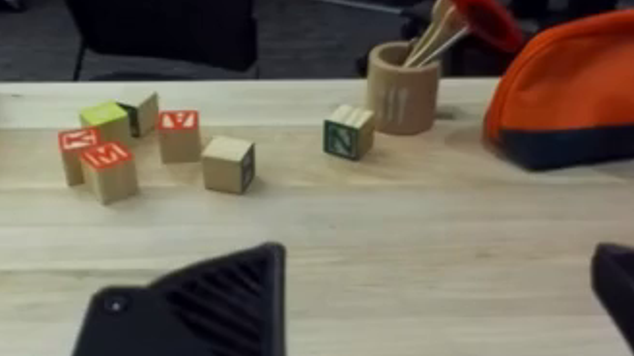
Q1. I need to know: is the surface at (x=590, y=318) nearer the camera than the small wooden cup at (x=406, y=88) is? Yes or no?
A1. Yes

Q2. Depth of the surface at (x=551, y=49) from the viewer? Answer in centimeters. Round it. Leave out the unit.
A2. 52

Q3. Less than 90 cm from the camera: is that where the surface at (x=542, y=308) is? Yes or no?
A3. Yes

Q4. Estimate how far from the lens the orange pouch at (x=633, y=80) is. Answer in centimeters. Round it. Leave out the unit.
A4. 55

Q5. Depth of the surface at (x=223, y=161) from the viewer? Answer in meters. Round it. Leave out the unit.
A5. 0.50

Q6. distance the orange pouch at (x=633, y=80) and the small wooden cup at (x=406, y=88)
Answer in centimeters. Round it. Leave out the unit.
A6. 17

